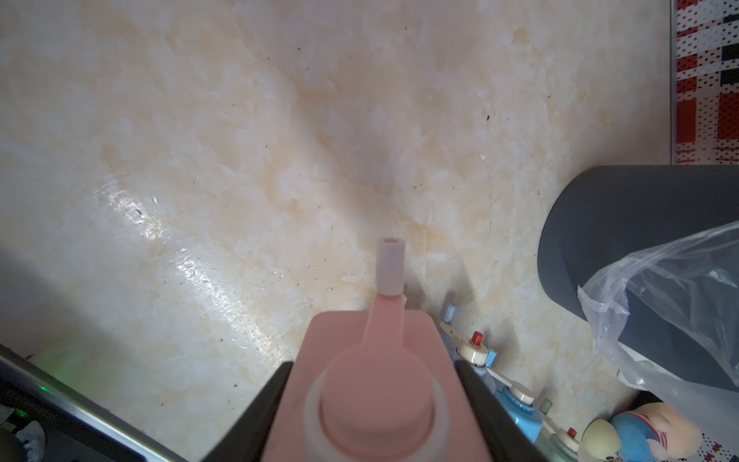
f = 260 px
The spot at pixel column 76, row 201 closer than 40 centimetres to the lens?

Yes

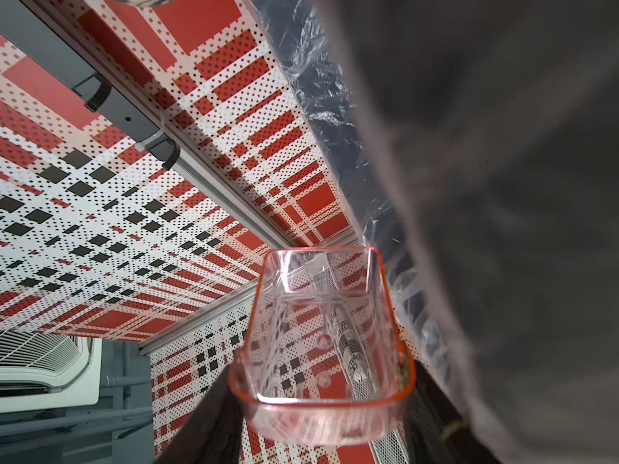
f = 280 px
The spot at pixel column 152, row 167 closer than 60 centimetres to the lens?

Yes

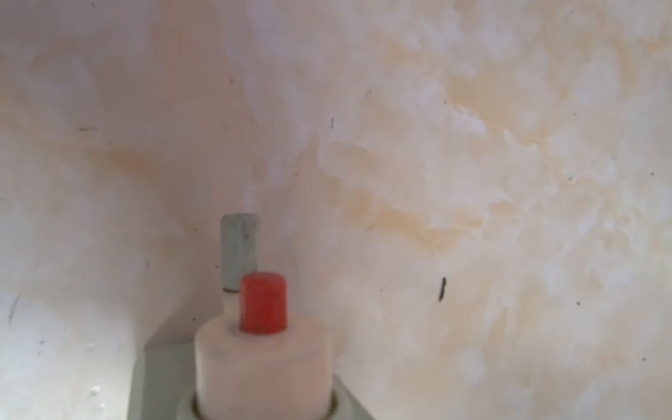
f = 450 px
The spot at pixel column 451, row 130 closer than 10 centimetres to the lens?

No

